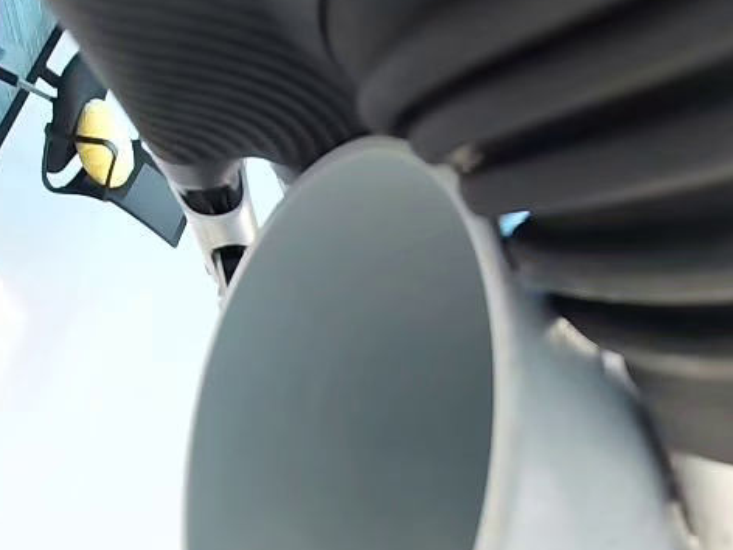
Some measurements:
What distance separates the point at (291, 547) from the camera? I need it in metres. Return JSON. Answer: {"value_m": 0.112}
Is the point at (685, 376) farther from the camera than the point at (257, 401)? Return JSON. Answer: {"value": false}
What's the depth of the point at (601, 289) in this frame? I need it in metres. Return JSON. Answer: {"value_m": 0.058}
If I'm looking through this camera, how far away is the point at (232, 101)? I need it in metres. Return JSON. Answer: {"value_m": 0.097}
